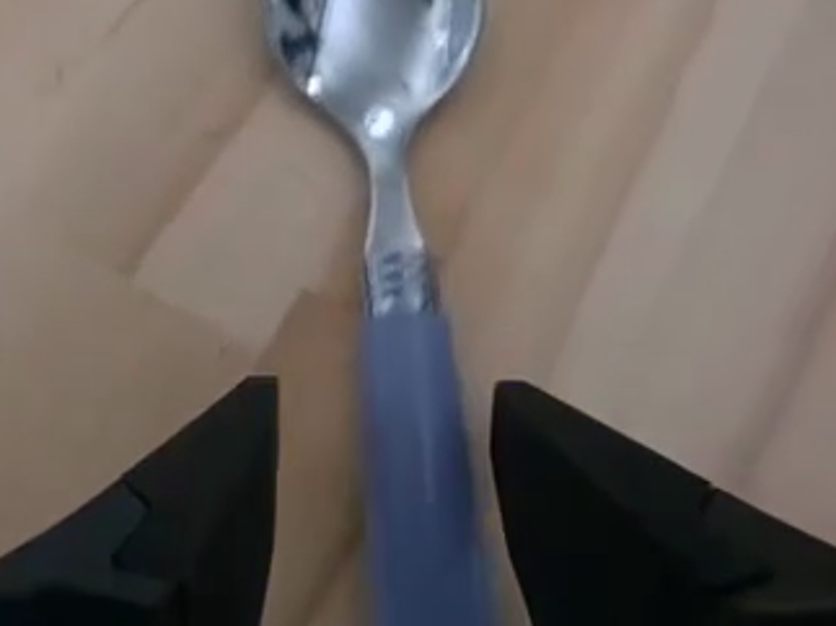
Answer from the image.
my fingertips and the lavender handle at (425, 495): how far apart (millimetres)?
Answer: 9 mm
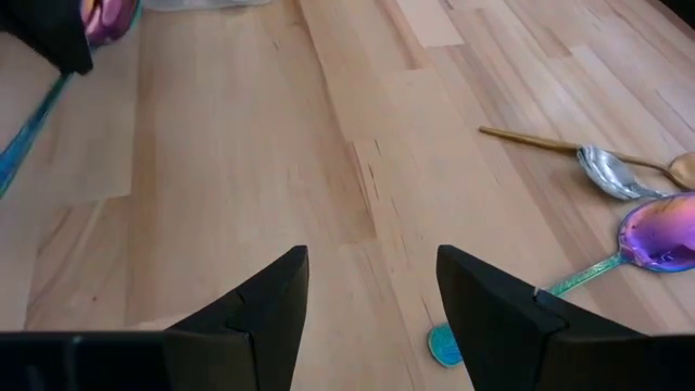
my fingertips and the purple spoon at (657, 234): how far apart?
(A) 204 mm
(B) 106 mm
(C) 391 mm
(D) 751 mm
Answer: (A)
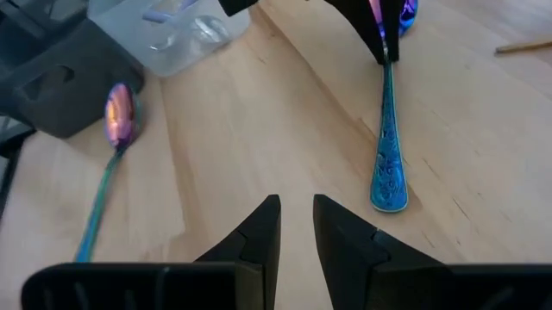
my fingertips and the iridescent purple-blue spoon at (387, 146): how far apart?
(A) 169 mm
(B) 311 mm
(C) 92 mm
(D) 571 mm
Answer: (C)
